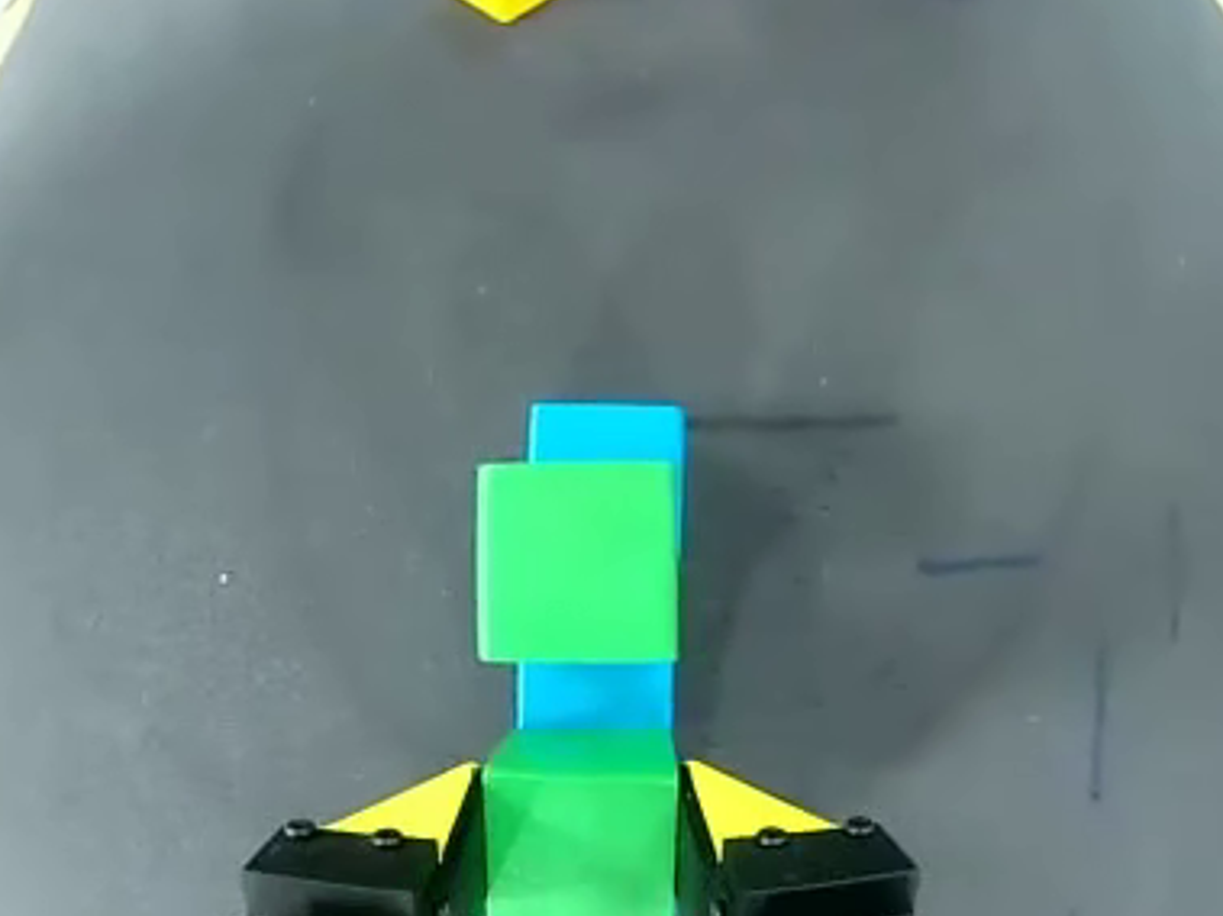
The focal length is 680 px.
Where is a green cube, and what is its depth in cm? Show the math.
Position in the image: (572, 533)
Opposite edges: (479, 561), (676, 561)
Size in pixels = 676 - 479 = 197 px
Physical size ≈ 2.9 cm
Distance from the camera = focal length × physical size / size in pixels = 680 × 2.9 / 197 = 10.0 cm
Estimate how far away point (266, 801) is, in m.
0.156
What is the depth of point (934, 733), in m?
0.151
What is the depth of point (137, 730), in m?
0.159
